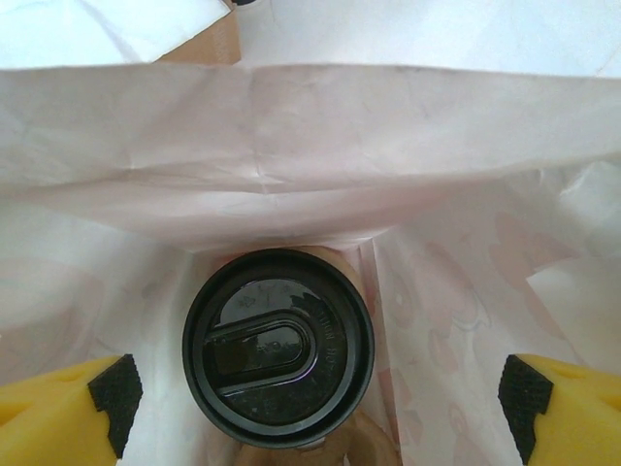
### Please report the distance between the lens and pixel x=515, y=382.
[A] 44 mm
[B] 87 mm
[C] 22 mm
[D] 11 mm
B

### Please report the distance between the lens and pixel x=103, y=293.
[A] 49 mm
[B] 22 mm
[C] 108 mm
C

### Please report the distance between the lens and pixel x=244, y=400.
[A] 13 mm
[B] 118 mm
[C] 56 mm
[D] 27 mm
B

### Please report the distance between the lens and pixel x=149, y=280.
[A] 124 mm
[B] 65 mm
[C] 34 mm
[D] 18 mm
A

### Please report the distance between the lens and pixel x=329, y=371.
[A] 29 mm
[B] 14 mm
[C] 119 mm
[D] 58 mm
C

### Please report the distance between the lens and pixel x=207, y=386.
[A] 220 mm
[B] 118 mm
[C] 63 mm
B

